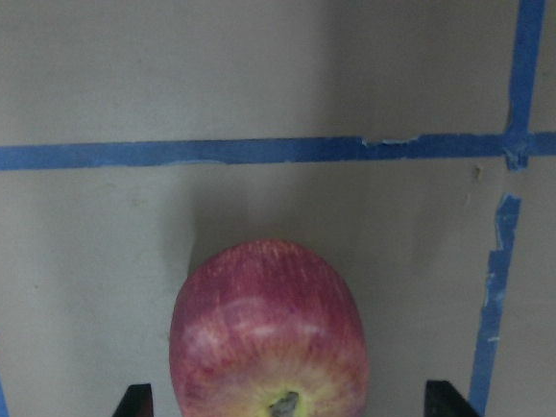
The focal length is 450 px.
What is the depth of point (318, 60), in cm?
17.3
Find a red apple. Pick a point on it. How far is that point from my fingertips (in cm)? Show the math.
Where the fingertips would meet: at (285, 392), depth ≈ 16.0 cm
Red apple: at (269, 360), depth ≈ 13.8 cm
Ahead = object depth - fingertip depth = 13.8 - 16.0 = -2.2 cm
Right of the fingertips ≈ -0.7 cm
Down from the fingertips ≈ -1.8 cm
Distance = √(ahead² + right² + down²) = √((-2.2)² + (-0.7)² + (-1.8)²) = 2.9 cm
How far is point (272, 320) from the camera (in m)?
0.14
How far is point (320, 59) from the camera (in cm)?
17.3
